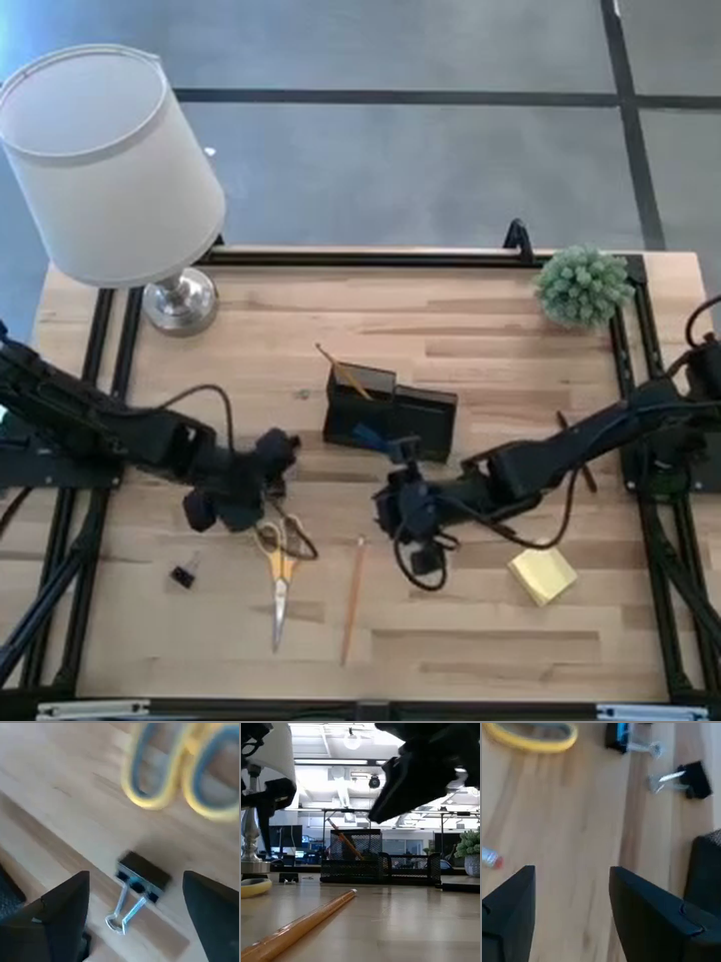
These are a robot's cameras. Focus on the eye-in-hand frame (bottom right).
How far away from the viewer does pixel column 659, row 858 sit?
About 239 mm.

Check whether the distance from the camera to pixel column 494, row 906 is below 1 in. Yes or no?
No.

